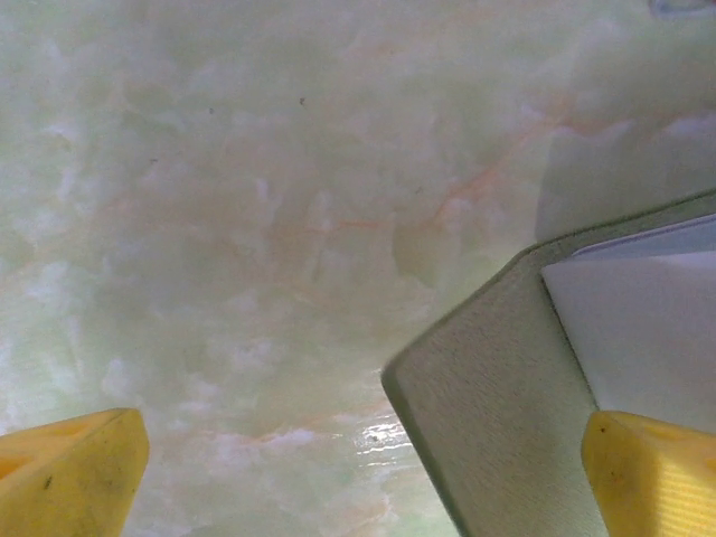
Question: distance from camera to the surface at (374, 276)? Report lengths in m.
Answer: 0.136

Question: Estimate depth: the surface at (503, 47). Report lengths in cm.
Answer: 12.2

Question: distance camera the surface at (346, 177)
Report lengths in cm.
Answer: 13.3

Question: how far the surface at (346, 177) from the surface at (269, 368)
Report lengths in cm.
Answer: 6.7

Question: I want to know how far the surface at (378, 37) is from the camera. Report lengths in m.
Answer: 0.126

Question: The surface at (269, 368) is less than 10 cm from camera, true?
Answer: no

